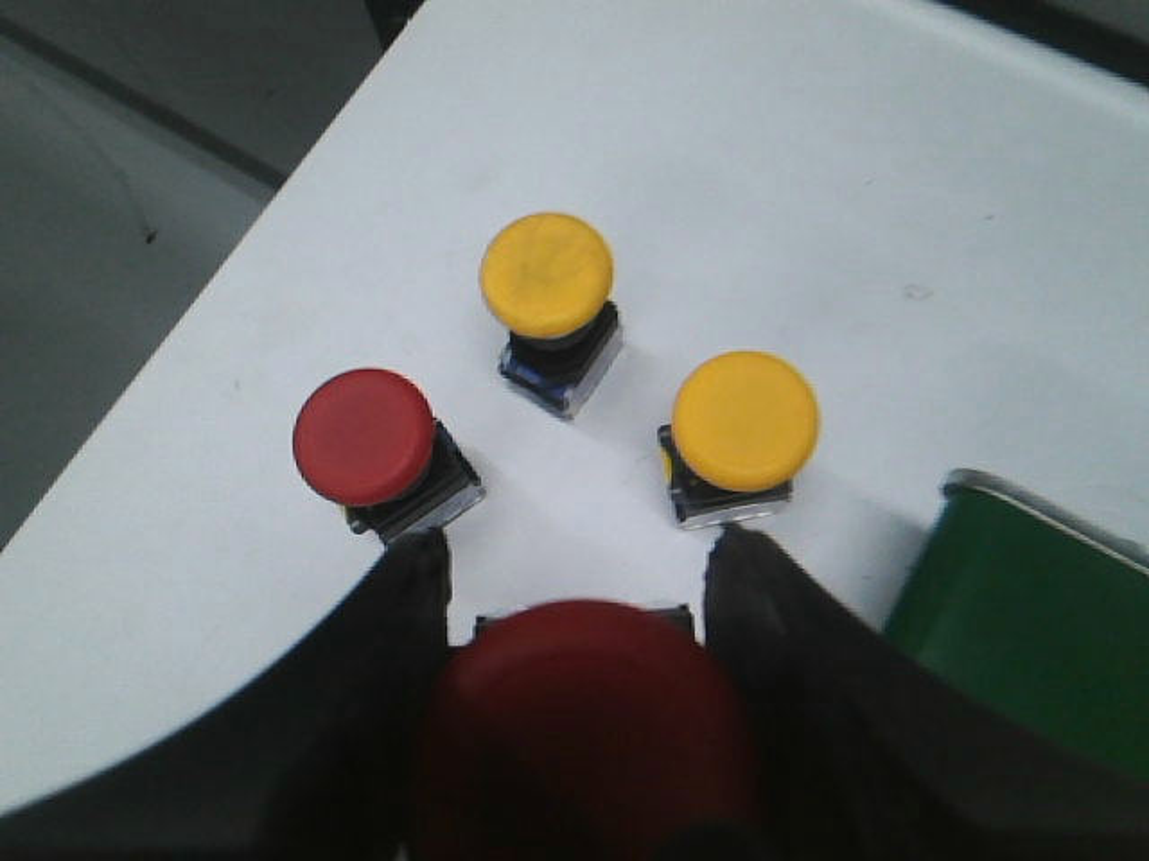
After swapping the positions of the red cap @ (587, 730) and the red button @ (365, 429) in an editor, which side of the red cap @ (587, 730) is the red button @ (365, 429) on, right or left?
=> Right.
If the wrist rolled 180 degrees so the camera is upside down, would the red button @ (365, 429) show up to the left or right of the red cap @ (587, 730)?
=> Right.
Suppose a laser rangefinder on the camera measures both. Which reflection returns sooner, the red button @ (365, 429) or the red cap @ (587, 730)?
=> The red cap.
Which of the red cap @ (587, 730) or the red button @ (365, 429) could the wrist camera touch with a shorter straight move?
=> The red cap.
